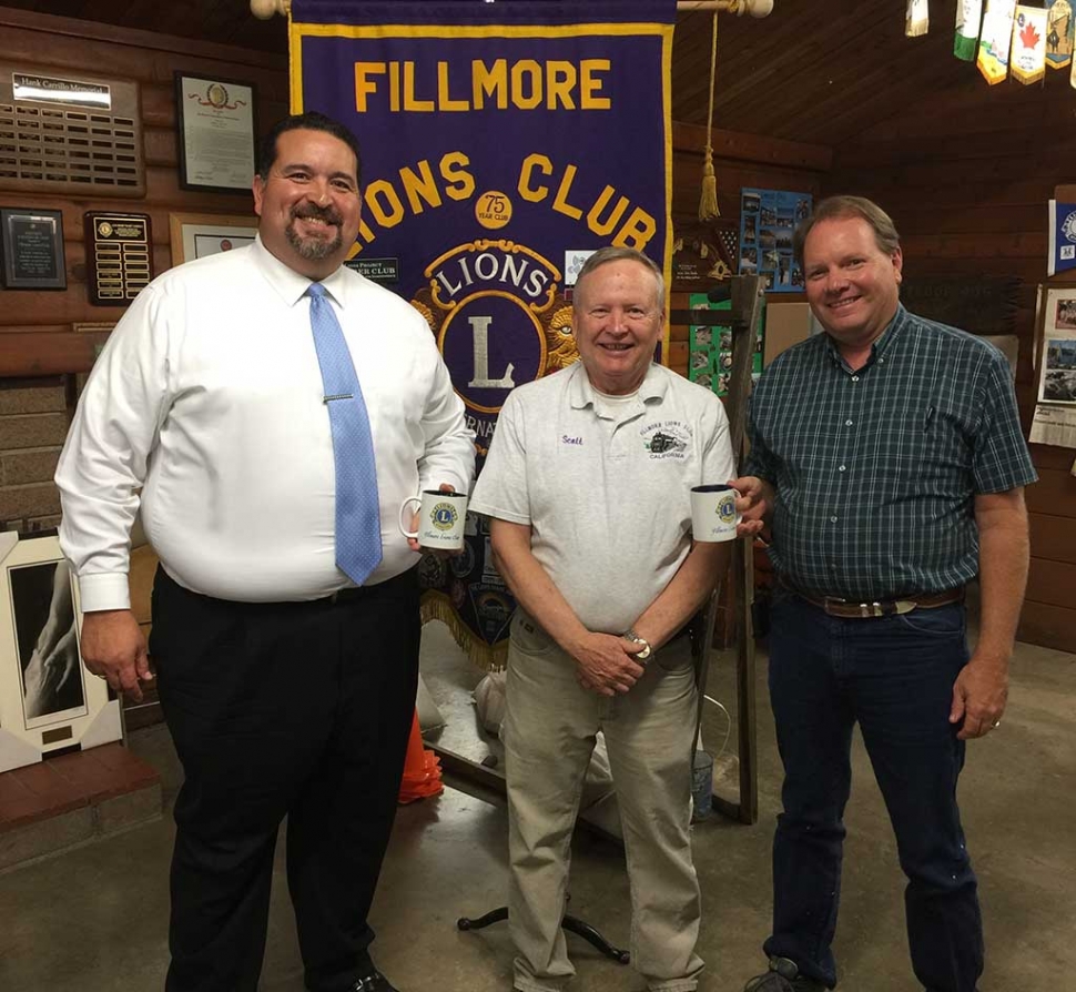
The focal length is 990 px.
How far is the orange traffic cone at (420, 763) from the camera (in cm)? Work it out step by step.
Opposite edges: (417, 712), (402, 804)
Real span ~ 28.5 cm
Apparent span = sqrt((417 - 402)**2 + (804 - 712)**2) = 93 px
Depth = focal length * real span / apparent span = 990 * 28.5 / 93 = 303.4 cm
